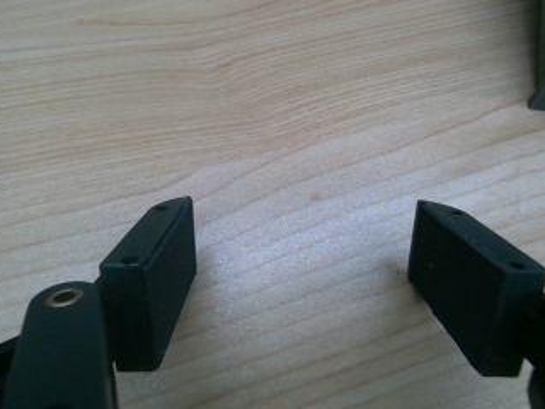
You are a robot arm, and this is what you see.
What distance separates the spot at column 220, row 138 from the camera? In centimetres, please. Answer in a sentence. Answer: Along the camera's viewing axis, the spot at column 220, row 138 is 13.3 centimetres out.
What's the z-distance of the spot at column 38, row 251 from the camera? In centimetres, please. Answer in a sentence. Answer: The depth of the spot at column 38, row 251 is 11.0 centimetres.
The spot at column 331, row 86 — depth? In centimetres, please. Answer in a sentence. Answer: In this image, the depth of the spot at column 331, row 86 is roughly 14.9 centimetres.
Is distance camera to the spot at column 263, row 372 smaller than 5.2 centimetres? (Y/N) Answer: N
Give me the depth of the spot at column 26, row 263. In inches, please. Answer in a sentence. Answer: Relative to the camera, the spot at column 26, row 263 sits at a depth of 4.2 inches.
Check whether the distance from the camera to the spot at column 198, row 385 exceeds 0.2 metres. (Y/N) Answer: N
